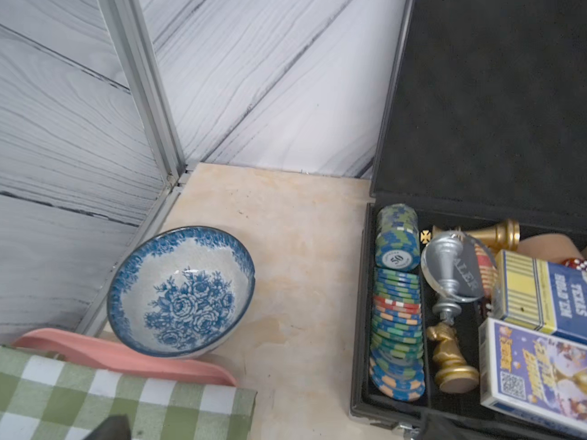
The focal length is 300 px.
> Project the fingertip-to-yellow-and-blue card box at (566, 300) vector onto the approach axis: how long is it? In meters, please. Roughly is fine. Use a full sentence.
The approach-axis offset between the TCP and the yellow-and-blue card box at (566, 300) is 0.12 m.
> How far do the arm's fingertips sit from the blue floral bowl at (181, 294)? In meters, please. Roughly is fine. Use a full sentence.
The distance separating the blue floral bowl at (181, 294) from the fingertips is 0.21 m.
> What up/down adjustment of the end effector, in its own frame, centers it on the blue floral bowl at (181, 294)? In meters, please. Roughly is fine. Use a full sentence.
The up/down offset of the blue floral bowl at (181, 294) from the tool axis, in the gripper frame, is 0.08 m down.
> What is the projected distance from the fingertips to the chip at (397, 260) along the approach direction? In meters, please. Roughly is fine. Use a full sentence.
The fingertips would draw level with the chip at (397, 260) after a forward move of 0.18 m.
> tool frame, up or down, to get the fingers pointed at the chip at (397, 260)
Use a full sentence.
In the gripper's own frame, pointing straight at the chip at (397, 260) requires the gripper to move down.
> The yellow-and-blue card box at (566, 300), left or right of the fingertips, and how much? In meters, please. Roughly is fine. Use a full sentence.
The side offset from the fingertips to the yellow-and-blue card box at (566, 300) works out to 0.23 m right.
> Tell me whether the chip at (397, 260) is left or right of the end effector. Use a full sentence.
The lateral correction needed for the chip at (397, 260) is to the right.
